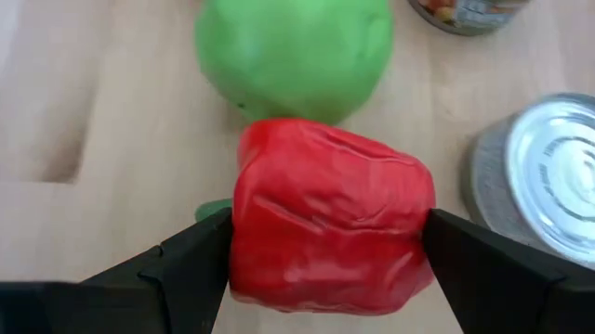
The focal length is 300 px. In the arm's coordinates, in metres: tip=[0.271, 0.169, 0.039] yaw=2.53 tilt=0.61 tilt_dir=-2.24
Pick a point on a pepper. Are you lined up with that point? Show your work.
Pepper: at (331, 219)
Spot straight below the gripper: (328, 220)
Error right in the picture ≈ -0.002 m
Error up in the picture ≈ -0.001 m
Picture right, in the arm's axes = (cos(yaw), sin(yaw)) = (cos(2.53), sin(2.53)) = (-0.819, 0.574)
Picture up, in the arm's axes = (-sin(yaw), cos(yaw)) = (-0.574, -0.819)
Move = error right * picture right + error up * picture up = -0.002 * (-0.819, 0.574) + (-0.001) * (-0.574, -0.819) = (0.002, 0.000) m
New position = tip + move = (0.271, 0.169) + (0.002, 0.000) = (0.273, 0.169) m
Distance to move = sqrt(0.002^2 + 0.000^2) = 0.002 m
Lined up (within 0.02 m)? 0.002 < 0.02, so yes
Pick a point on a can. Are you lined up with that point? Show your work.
Can: at (544, 181)
Spot straight below the gripper: (328, 220)
Error right in the picture ≈ 0.101 m
Error up in the picture ≈ 0.020 m
Picture right, in the arm's axes = (cos(yaw), sin(yaw)) = (cos(2.53), sin(2.53)) = (-0.819, 0.574)
Picture up, in the arm's axes = (-sin(yaw), cos(yaw)) = (-0.574, -0.819)
Move = error right * picture right + error up * picture up = 0.101 * (-0.819, 0.574) + 0.020 * (-0.574, -0.819) = (-0.094, 0.042) m
New position = tip + move = (0.271, 0.169) + (-0.094, 0.042) = (0.177, 0.211) m
Distance to move = sqrt((-0.094)^2 + 0.042^2) = 0.103 m
Lined up (within 0.02 m)? 0.103 >= 0.02, so no
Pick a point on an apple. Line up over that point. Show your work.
Apple: at (293, 56)
Spot straight below the gripper: (328, 220)
Error right in the picture ≈ -0.014 m
Error up in the picture ≈ 0.058 m
Picture right, in the arm's axes = (cos(yaw), sin(yaw)) = (cos(2.53), sin(2.53)) = (-0.819, 0.574)
Picture up, in the arm's axes = (-sin(yaw), cos(yaw)) = (-0.574, -0.819)
Move = error right * picture right + error up * picture up = -0.014 * (-0.819, 0.574) + 0.058 * (-0.574, -0.819) = (-0.022, -0.056) m
New position = tip + move = (0.271, 0.169) + (-0.022, -0.056) = (0.249, 0.113) m
Distance to move = sqrt((-0.022)^2 + (-0.056)^2) = 0.060 m
Already lined up (within 0.02 m)? 0.060 >= 0.02, so no
